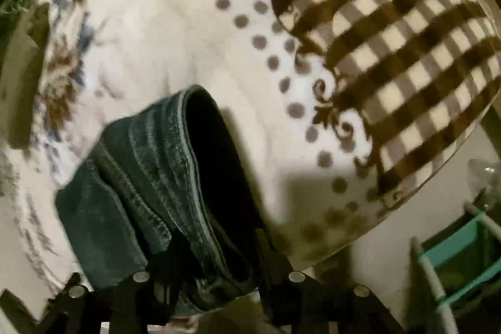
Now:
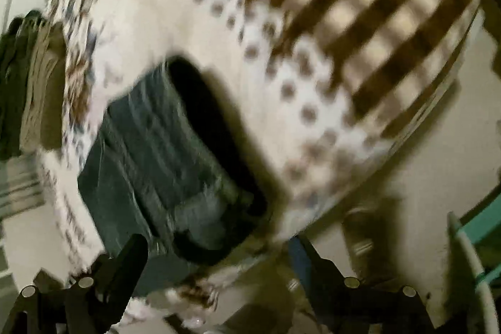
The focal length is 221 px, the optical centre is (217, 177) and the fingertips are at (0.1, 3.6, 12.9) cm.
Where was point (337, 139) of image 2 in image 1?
[356, 210]
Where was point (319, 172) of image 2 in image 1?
[334, 234]
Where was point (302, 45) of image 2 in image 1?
[350, 119]
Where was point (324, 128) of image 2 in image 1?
[348, 200]
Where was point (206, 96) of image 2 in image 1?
[226, 144]
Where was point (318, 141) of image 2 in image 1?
[341, 210]
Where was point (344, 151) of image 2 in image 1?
[359, 219]
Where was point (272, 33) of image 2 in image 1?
[321, 91]
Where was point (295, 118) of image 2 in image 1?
[325, 187]
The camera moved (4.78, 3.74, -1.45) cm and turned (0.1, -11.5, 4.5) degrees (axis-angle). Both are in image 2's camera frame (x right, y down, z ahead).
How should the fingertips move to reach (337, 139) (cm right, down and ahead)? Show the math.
In image 1: (356, 210)
Lens distortion: too large to triangulate
Depth ≈ 12.3 cm
Right of the camera ≈ 7.5 cm
Down from the camera ≈ -2.3 cm
Offset = (right, down, depth) - fingertips = (7.5, -2.3, 12.3) - (0.1, 3.6, 12.9) = (7.4, -5.9, -0.6) cm
If I closed now, would that point be between the fingertips? no
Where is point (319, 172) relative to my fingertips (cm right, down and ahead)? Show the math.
In image 1: (334, 234)
Lens distortion: too large to triangulate
Depth ≈ 13.8 cm
Right of the camera ≈ 6.9 cm
Down from the camera ≈ -0.3 cm
Offset = (right, down, depth) - fingertips = (6.9, -0.3, 13.8) - (0.1, 3.6, 12.9) = (6.8, -3.9, 0.9) cm
If I closed now, would that point be between the fingertips? no
